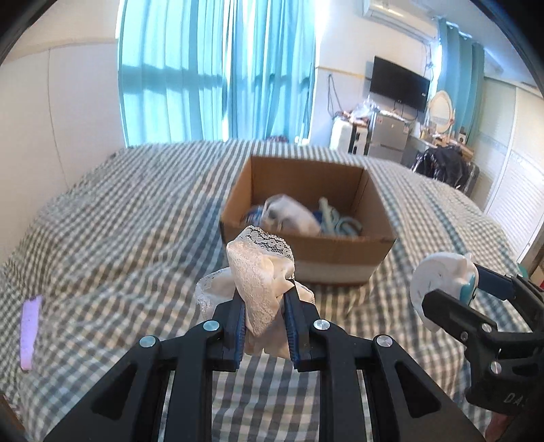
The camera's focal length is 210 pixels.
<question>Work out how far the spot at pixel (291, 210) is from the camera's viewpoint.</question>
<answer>Approximately 25.9 cm.</answer>
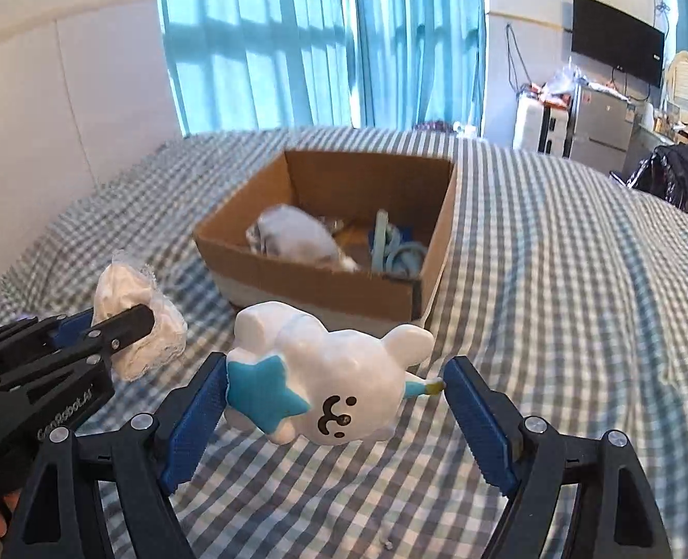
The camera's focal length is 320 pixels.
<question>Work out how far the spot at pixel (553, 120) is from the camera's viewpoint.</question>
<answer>Approximately 130.3 cm.</answer>
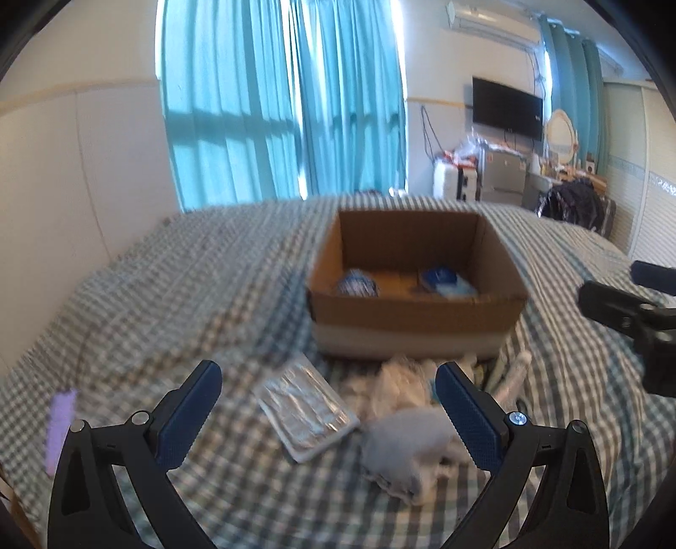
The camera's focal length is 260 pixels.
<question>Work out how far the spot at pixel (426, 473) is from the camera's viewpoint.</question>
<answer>Approximately 13.5 cm.</answer>
